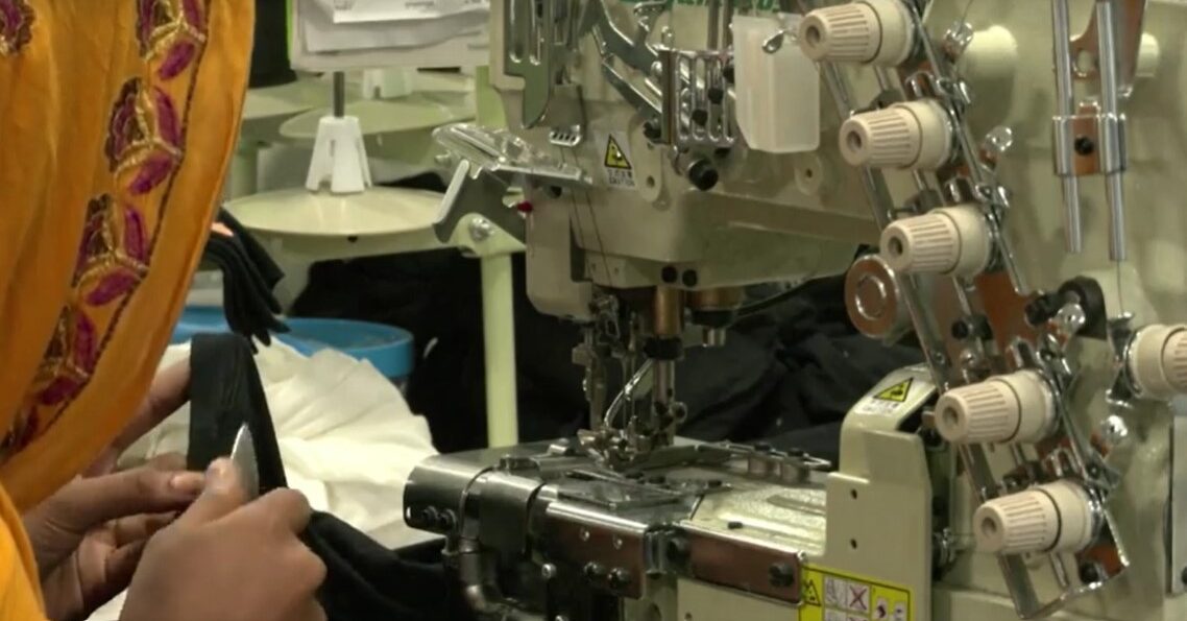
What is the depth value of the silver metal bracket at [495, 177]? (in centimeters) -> Approximately 244.2 cm.
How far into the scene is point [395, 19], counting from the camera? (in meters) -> Approximately 3.108 m.
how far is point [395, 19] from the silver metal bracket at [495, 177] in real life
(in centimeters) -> Approximately 70.1 cm.
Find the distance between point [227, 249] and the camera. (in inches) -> Approximately 106.4 in.
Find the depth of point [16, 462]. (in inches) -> Approximately 76.0 in.
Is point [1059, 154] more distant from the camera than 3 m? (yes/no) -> No.
